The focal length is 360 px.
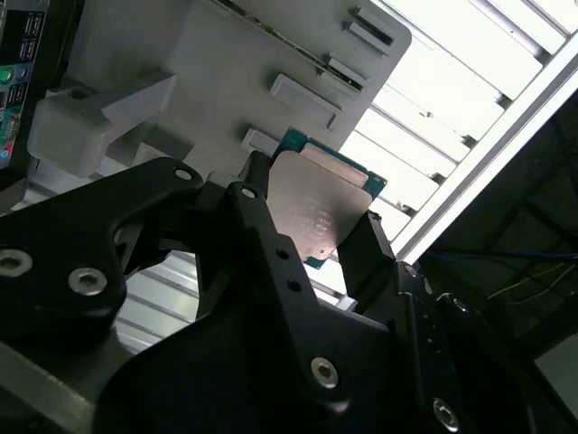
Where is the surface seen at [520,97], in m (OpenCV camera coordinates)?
(0.189, -0.096, 0.287)

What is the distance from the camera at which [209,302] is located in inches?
3.76

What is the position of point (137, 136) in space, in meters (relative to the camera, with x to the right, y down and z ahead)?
(-0.125, -0.065, 0.298)

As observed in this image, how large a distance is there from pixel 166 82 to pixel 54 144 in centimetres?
12.5

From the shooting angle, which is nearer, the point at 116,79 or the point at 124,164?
the point at 116,79

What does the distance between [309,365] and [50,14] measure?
0.985ft

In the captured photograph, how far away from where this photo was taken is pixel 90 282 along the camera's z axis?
0.06m

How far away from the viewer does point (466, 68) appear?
0.28m

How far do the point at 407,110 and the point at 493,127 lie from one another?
0.08m

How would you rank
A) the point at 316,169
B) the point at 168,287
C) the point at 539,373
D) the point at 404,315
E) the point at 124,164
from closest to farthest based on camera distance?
the point at 404,315 < the point at 316,169 < the point at 124,164 < the point at 168,287 < the point at 539,373

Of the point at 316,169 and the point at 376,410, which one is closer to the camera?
the point at 376,410

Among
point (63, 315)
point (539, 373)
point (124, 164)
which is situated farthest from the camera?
point (539, 373)

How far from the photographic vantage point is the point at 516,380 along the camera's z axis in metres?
0.09

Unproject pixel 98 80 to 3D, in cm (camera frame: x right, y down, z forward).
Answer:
(-14.8, -10.5, 27.7)

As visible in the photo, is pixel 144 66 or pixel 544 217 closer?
pixel 144 66

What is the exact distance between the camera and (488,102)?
29.2 centimetres

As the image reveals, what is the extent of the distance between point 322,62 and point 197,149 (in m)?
0.12

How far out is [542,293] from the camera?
1.42 metres

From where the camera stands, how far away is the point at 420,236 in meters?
0.35

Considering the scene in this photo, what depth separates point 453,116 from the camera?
0.976 feet

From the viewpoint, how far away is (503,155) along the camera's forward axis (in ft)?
1.02

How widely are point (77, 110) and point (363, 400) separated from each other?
163 millimetres
